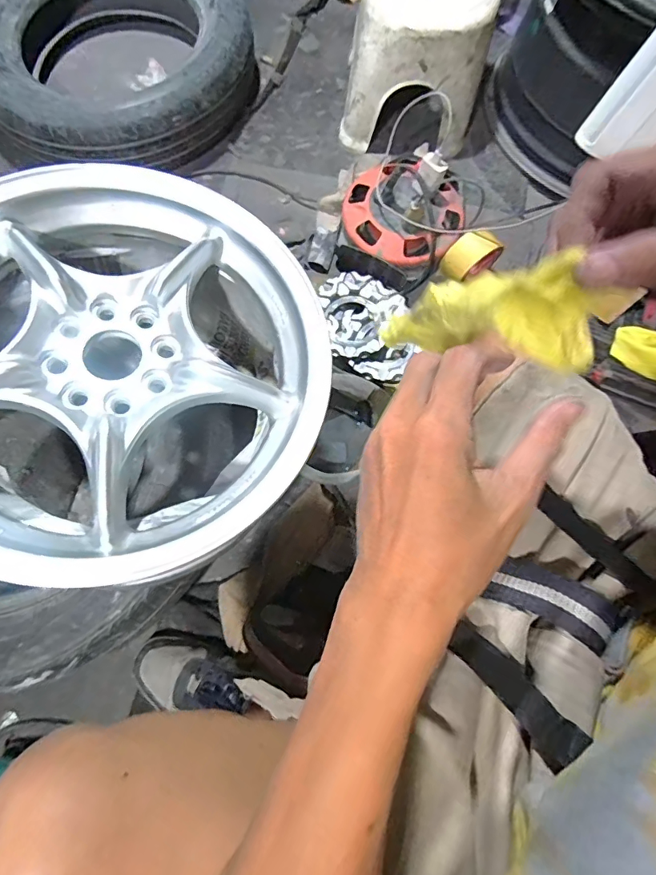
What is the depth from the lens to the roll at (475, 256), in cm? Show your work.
Edges: (445, 279), (491, 233)
Physical size parallel to the image plane ≈ 11.0 cm
Size in the image = √((491 - 445)² + (279 - 233)²) = 65 px
Focal length ≈ 460 px
Depth = focal length · physical size / size in the image = 460 · 11.0 / 65 = 77.8 cm
